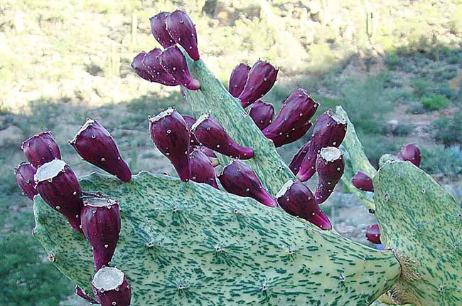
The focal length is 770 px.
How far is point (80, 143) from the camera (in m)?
0.606
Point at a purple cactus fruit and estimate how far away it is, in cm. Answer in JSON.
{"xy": [173, 139], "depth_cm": 63.9}
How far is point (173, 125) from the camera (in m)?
0.632
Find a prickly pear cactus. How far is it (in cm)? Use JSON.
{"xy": [216, 249], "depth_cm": 63.0}
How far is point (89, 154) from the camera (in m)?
0.610
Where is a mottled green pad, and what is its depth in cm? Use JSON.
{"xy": [237, 126], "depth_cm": 82.3}
